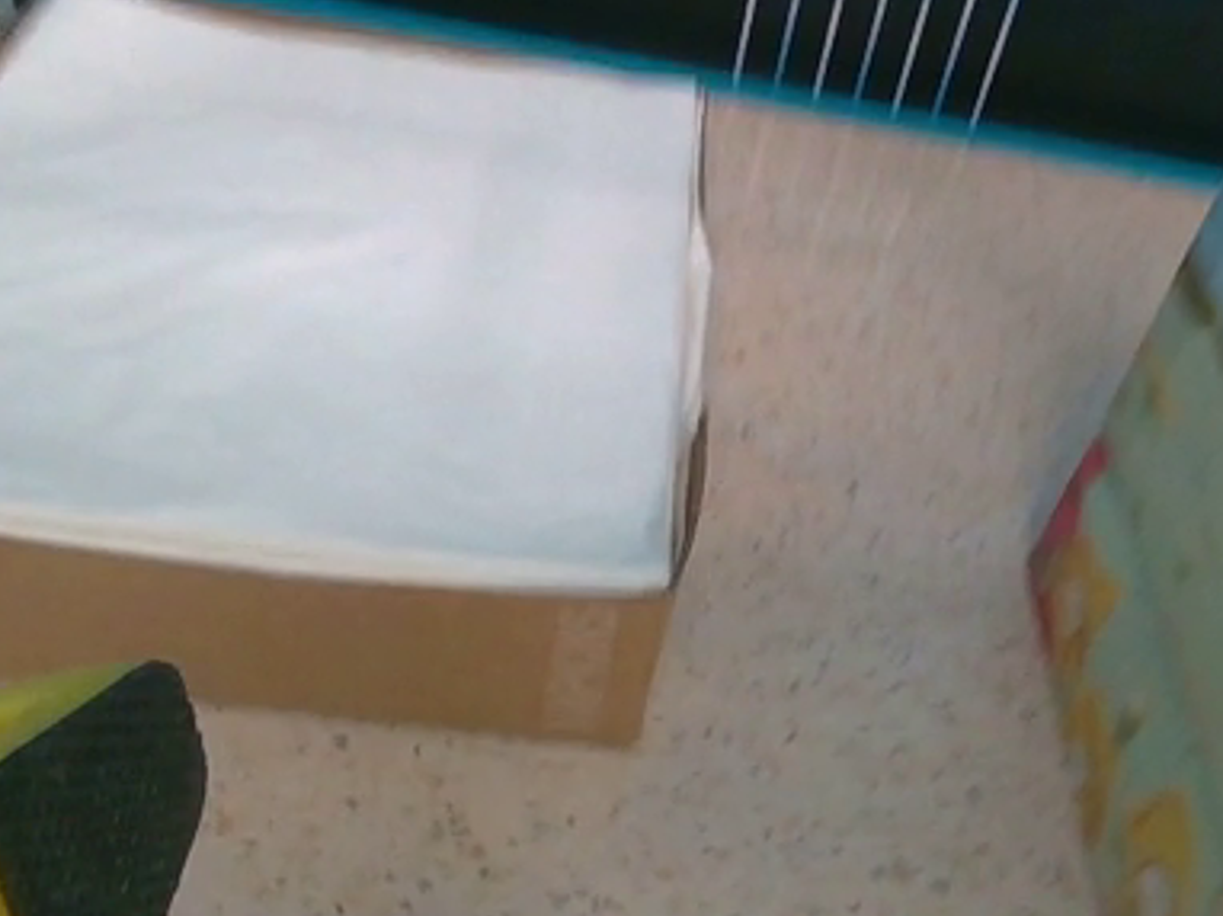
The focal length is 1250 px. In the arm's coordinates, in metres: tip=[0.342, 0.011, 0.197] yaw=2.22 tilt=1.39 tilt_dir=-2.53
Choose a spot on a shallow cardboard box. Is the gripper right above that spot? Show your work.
Shallow cardboard box: at (232, 632)
Where the gripper would land: below the image
Offset right in the image ≈ -0.087 m
Offset up in the image ≈ 0.107 m
Image right, in the arm's axes = (cos(yaw), sin(yaw)) = (cos(2.22), sin(2.22)) = (-0.605, 0.797)
Image up, in the arm's axes = (-sin(yaw), cos(yaw)) = (-0.797, -0.605)
Move = offset right · image right + offset up · image up = -0.087 · (-0.605, 0.797) + 0.107 · (-0.797, -0.605) = (-0.033, -0.134) m
New position = tip + move = (0.342, 0.011) + (-0.033, -0.134) = (0.309, -0.123) m
Distance to move = √((-0.033)² + (-0.134)²) = 0.138 m
Lined up (within 0.02 m)? 0.138 ≥ 0.02, so no
